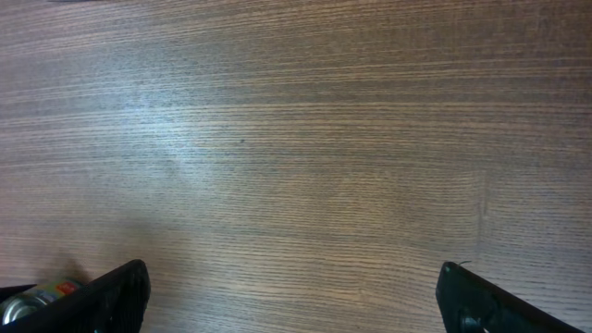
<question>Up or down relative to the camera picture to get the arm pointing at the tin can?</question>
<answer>Down</answer>
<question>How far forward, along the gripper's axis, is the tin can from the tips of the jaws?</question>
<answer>0.103 meters</answer>
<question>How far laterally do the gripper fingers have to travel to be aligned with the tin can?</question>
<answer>Left by 0.211 meters</answer>
